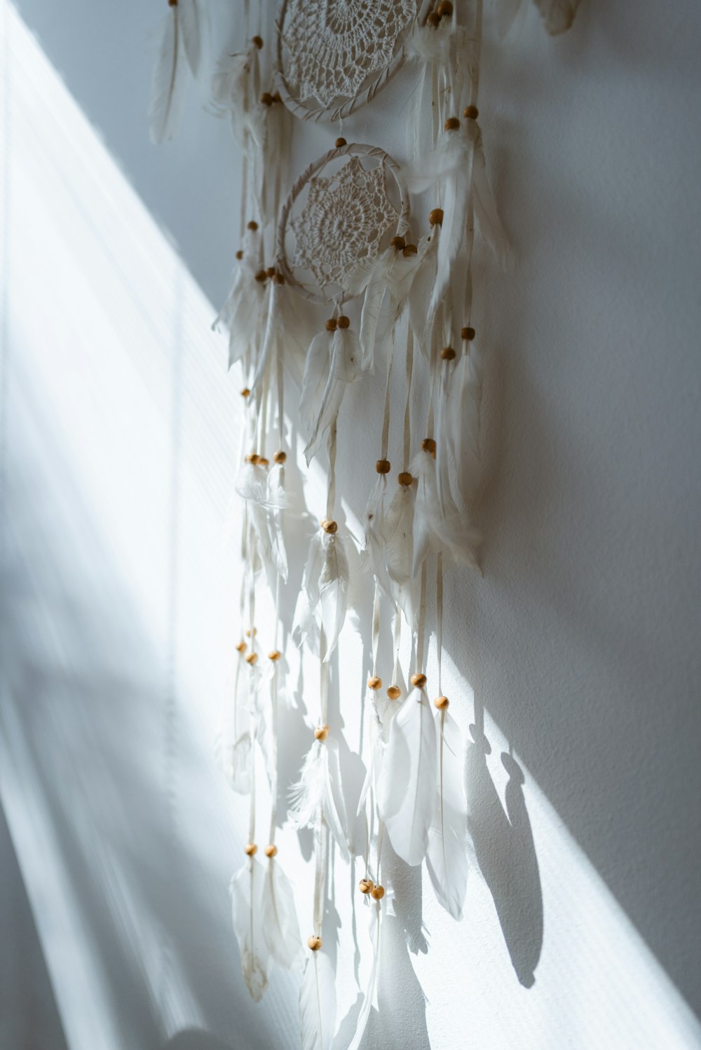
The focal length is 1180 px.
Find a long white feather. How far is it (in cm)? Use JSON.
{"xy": [448, 822], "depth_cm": 70.5}
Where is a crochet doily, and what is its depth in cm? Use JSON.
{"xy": [338, 218], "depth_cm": 78.1}
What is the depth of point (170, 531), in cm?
94.4
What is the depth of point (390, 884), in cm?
75.6
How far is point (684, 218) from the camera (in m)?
0.634
